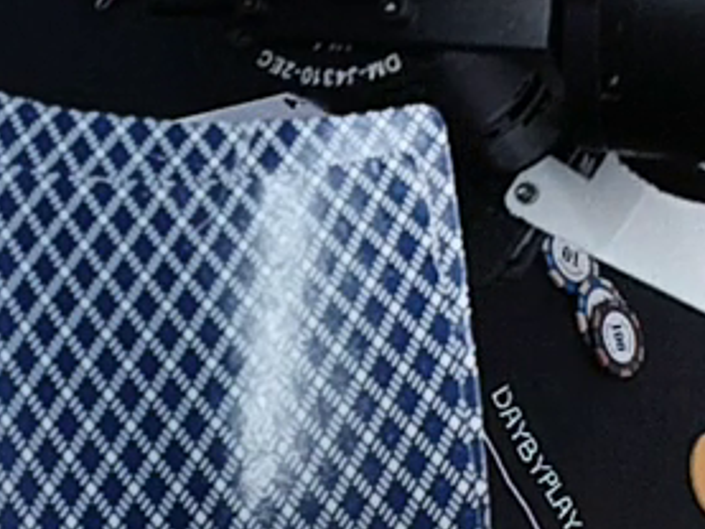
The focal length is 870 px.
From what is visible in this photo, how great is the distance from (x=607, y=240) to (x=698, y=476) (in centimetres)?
25.4

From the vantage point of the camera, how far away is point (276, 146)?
0.09 metres

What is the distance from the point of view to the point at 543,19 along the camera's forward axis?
125 mm

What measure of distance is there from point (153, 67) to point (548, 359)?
0.724 ft

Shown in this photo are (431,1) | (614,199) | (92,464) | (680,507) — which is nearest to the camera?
(92,464)

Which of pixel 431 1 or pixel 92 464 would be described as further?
pixel 431 1

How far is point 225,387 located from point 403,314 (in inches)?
0.77

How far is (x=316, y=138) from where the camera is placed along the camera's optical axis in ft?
0.30

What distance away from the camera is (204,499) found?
74mm

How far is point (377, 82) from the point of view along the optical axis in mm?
144

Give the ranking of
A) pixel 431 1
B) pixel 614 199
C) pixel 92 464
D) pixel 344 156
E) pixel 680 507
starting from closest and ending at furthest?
pixel 92 464 < pixel 344 156 < pixel 431 1 < pixel 614 199 < pixel 680 507

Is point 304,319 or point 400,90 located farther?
point 400,90

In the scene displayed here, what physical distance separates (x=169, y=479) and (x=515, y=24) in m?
0.09

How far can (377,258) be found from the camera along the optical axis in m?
0.09

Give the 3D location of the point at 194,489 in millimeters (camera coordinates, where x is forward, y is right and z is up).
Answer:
(74, -13, -20)

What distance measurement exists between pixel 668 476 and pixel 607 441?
0.05 metres

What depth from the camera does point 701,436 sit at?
0.44m

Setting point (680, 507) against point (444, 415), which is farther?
point (680, 507)

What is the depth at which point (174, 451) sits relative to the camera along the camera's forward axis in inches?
2.93

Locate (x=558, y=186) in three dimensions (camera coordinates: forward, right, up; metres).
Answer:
(0.224, 0.055, 0.020)

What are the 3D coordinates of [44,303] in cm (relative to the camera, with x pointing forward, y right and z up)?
(7.3, -2.7, -0.4)

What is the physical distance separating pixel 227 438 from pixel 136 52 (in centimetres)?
29.7

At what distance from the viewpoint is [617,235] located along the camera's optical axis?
0.22 m
